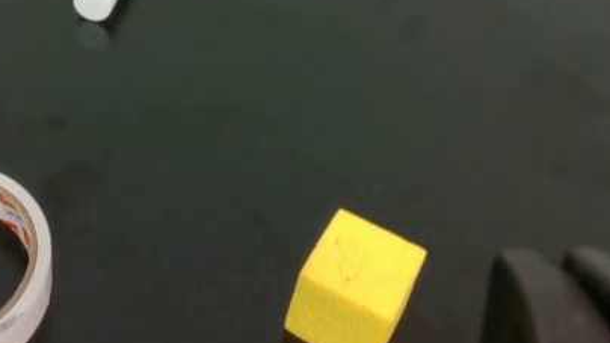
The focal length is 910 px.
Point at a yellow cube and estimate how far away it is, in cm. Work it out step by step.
Location: (355, 292)
Opposite edges: (302, 266), (401, 315)
Span in the image = √((401 − 302)² + (315 − 266)²) = 110 px
Real span ≈ 3.8 cm
Distance = focal length × real span / span in the image = 910 × 3.8 / 110 = 31.4 cm
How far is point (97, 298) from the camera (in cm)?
36.4
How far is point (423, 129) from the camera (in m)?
0.454
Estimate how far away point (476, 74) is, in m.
0.490
